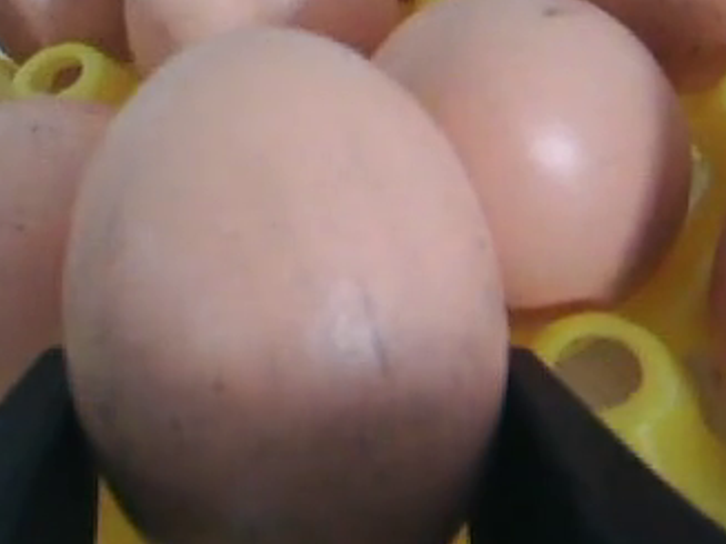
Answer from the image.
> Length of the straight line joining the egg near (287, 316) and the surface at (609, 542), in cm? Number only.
3.0
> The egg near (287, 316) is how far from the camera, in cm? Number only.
9.1
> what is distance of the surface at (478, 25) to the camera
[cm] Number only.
13.0
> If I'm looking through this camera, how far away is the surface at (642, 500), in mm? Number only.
94
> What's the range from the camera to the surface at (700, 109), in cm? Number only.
15.2
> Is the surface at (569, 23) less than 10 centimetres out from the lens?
No.
